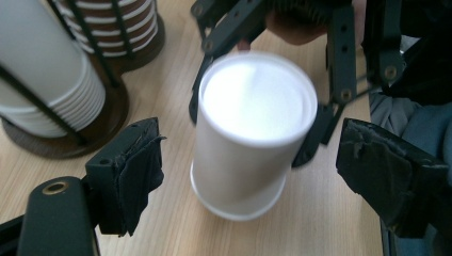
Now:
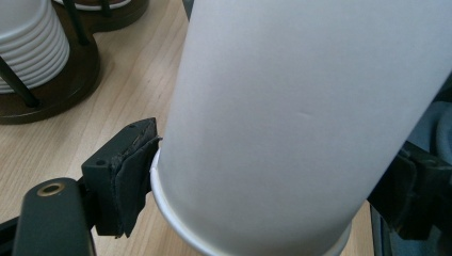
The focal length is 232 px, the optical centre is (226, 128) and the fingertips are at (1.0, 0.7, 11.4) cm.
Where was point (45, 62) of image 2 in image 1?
[88, 109]
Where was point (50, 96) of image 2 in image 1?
[94, 134]
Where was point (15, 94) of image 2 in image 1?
[68, 137]
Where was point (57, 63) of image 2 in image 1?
[96, 108]
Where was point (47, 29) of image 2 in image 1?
[88, 85]
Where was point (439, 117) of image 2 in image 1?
[448, 123]
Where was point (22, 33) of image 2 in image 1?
[73, 93]
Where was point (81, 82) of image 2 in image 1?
[116, 120]
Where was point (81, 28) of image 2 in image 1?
[112, 75]
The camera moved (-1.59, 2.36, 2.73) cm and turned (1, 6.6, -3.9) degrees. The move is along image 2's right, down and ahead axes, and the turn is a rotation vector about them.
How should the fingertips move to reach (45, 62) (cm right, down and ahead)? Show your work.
Same point in image 1: (88, 109)
Lens distortion: small
With the camera's turn undone = (88, 109) rotated by (-1, -6.6, 3.9) degrees = (51, 101)
Parallax in y = 101 − 62 = 39 px
Pixels from centre = 101 − 128 = -27 px
Depth = (focal length × move down − pixels from centre × move ahead) ÷ parallax = (232 × 2.36 − (-27) × 2.73) ÷ 39 = (547.52 − (-73.71)) ÷ 39 = 621.23 ÷ 39 = 15.9 cm
Right of the camera = (x − centre x) × depth ÷ focal length = (45 − 226) × 15.9 ÷ 232 = -12.4 cm
Down from the camera = (y − centre y) × depth ÷ focal length = (62 − 128) × 15.9 ÷ 232 = -4.5 cm
Offset = (right, down, depth) − fingertips = (-12.4, -4.5, 15.9) − (1.0, 0.7, 11.4) = (-13.4, -5.2, 4.5) cm
Between the fingers? no
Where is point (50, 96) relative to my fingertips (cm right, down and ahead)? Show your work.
Same point in image 1: (94, 134)
Lens distortion: small
With the camera's turn undone = (94, 134) rotated by (-1, -6.6, 3.9) degrees = (56, 128)
Parallax in y = 128 − 96 = 32 px
Pixels from centre = 128 − 128 = 0 px
Depth = (focal length × move down − pixels from centre × move ahead) ÷ parallax = (232 × 2.36 − 0 × 2.73) ÷ 32 = (547.52 − 0) ÷ 32 = 547.52 ÷ 32 = 17.1 cm
Right of the camera = (x − centre x) × depth ÷ focal length = (50 − 226) × 17.1 ÷ 232 = -13.0 cm
Down from the camera = (y − centre y) × depth ÷ focal length = (96 − 128) × 17.1 ÷ 232 = -2.4 cm
Offset = (right, down, depth) − fingertips = (-13.0, -2.4, 17.1) − (1.0, 0.7, 11.4) = (-14.0, -3.1, 5.7) cm
Between the fingers? no
